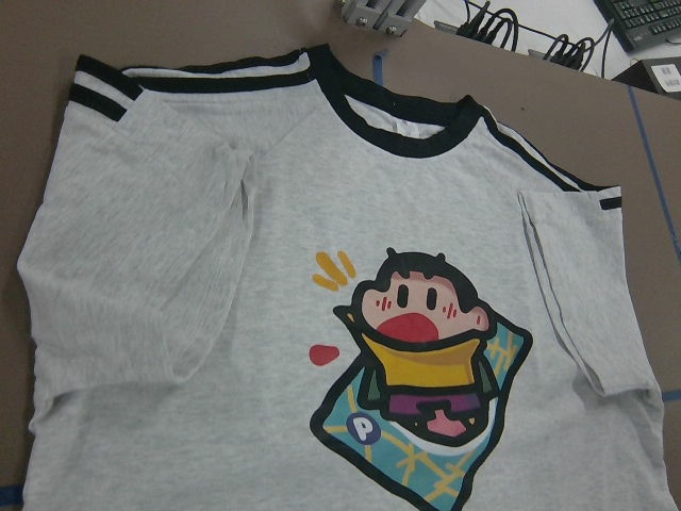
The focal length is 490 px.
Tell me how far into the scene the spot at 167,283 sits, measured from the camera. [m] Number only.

0.322

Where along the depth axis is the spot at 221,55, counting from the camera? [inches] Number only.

15.7

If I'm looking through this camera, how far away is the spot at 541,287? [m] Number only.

0.468

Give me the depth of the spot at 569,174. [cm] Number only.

54.5

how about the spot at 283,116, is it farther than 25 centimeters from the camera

yes

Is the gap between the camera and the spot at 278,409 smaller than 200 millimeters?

no

